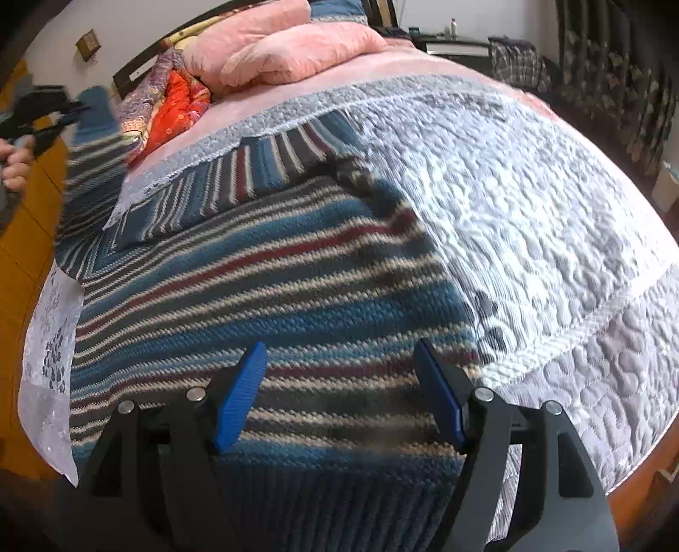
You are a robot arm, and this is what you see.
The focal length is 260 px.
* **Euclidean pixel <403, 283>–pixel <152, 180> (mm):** 621
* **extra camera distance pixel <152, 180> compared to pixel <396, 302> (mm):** 294
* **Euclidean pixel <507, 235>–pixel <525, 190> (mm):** 84
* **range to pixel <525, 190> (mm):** 216
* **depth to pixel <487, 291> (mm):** 167
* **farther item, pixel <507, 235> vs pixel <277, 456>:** pixel <507, 235>
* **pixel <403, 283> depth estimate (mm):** 178
